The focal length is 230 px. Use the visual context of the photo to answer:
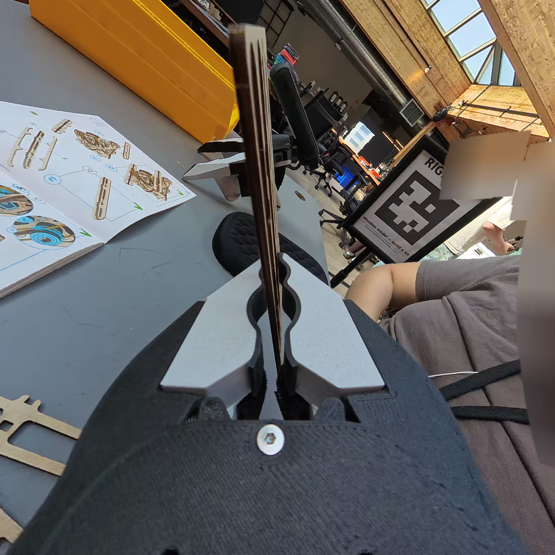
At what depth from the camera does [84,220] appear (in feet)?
0.600

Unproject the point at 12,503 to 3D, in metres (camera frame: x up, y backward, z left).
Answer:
(-0.091, -0.094, 0.107)

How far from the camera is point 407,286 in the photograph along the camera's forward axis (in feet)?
1.382

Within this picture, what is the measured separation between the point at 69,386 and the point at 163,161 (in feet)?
0.931

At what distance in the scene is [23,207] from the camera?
0.156 m

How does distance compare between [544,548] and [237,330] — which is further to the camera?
[544,548]

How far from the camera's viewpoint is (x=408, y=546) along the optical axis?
0.037 m

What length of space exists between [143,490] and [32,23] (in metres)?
0.554

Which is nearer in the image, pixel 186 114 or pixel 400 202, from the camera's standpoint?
pixel 186 114

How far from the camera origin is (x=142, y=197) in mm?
232

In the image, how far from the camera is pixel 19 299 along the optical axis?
0.437 ft

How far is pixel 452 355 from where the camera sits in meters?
0.292

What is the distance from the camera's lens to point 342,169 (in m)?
4.530

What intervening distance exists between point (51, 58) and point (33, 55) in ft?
0.080

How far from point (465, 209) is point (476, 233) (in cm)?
191.1

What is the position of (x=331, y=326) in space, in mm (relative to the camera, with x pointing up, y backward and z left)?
(-17, -83, -19)

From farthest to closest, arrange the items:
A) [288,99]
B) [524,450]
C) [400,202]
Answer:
[400,202] → [288,99] → [524,450]
